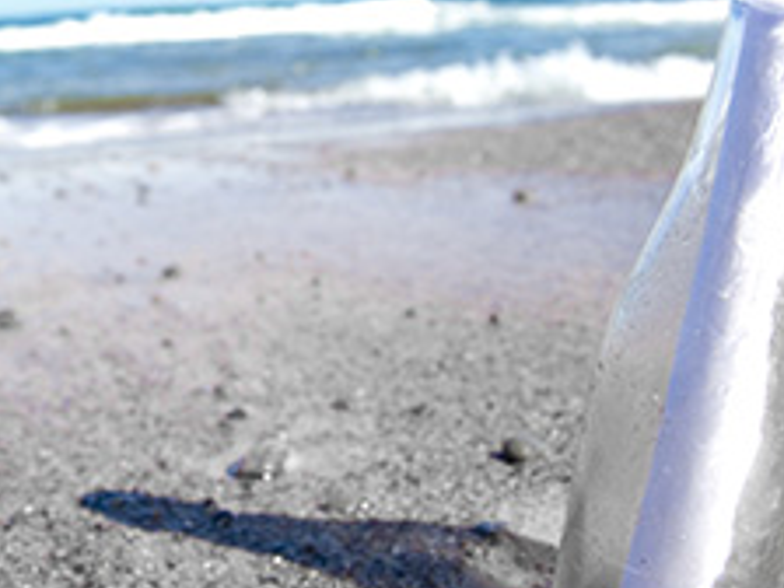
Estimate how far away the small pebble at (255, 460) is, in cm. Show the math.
Edge pixels: (226, 469), (289, 458)
Real span ≈ 2.8 cm
Span in pixels = √((289 - 226)² + (469 - 458)²) = 64 px
Focal length ≈ 1370 px
Depth = focal length · real span / span in pixels = 1370 · 2.8 / 64 = 59.9 cm
